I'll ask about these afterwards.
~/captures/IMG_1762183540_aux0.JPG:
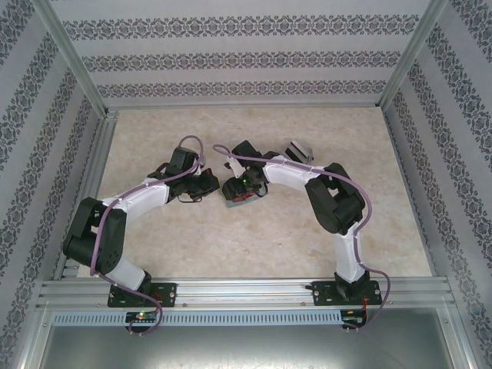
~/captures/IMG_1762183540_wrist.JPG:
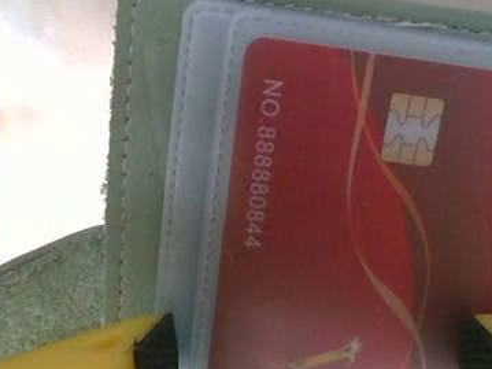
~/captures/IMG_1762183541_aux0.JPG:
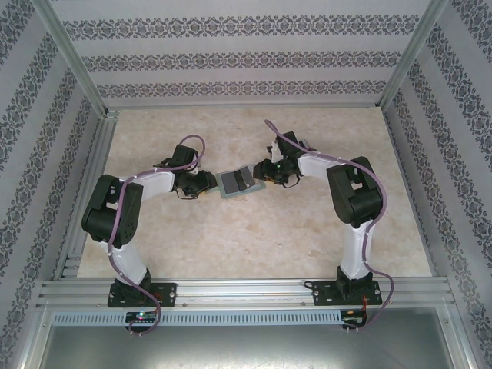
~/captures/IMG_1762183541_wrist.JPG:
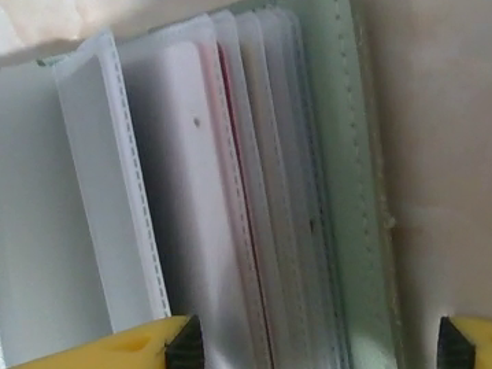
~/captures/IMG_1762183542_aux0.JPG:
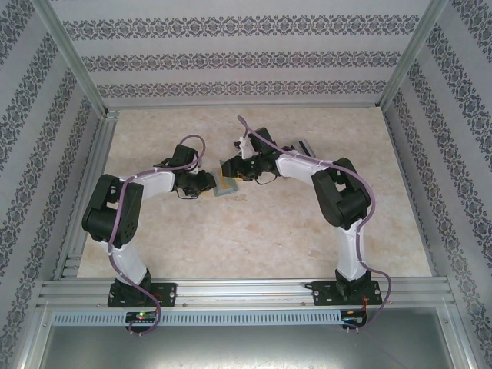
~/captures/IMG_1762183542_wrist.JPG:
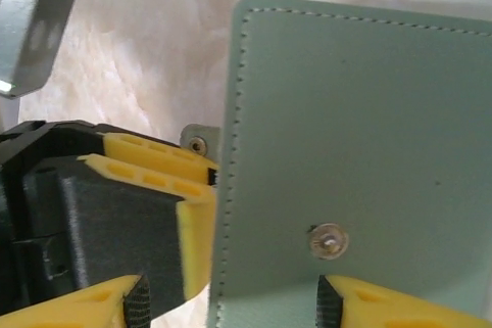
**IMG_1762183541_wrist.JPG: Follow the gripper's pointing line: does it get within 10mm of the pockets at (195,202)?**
No.

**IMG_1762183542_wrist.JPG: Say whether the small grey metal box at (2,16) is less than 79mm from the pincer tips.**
No.

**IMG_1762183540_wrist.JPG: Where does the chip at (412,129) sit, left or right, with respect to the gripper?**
Right.

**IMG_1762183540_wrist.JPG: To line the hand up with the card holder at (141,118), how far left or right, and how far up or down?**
Left 28mm, then up 38mm.

